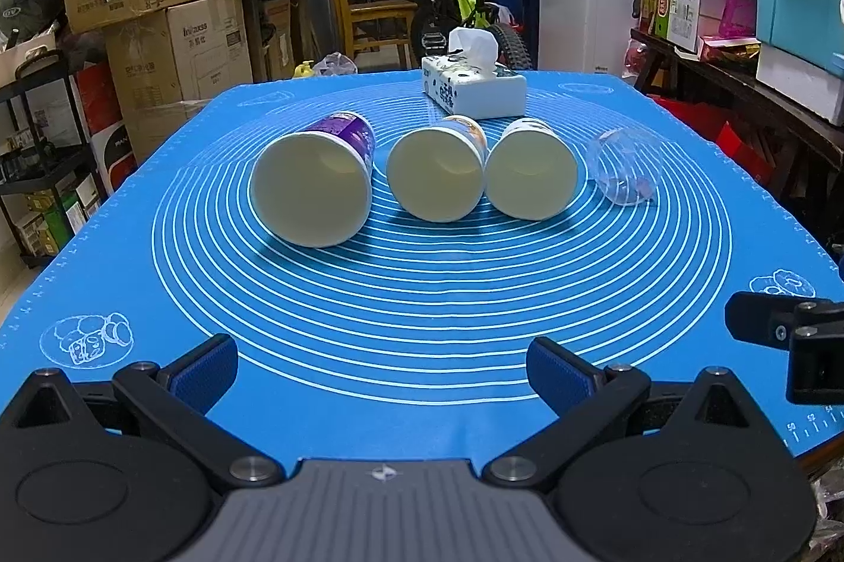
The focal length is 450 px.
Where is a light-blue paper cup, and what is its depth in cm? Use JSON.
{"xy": [438, 175], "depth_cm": 30.2}
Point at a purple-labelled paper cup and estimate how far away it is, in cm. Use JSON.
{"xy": [316, 187], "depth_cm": 28.0}
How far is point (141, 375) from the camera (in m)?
0.086
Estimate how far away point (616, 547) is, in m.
0.039
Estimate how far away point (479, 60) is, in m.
0.473
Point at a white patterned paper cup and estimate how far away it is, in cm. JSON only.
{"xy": [530, 170], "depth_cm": 29.5}
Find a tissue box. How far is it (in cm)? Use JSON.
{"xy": [474, 86], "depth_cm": 46.2}
